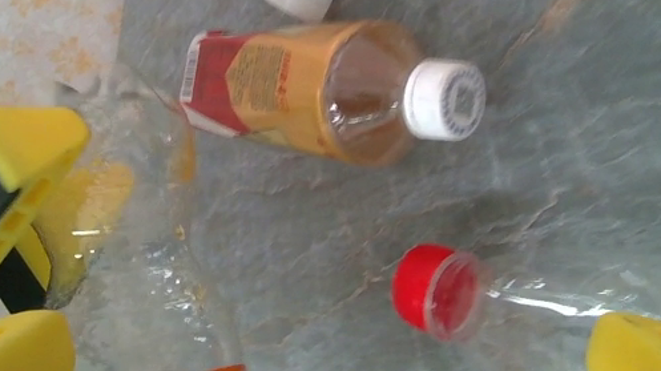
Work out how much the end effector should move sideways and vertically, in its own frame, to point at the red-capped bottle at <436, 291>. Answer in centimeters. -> 3.7 cm to the right, 5.3 cm down
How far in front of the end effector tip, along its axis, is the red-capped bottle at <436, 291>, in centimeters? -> approx. 7.0 cm
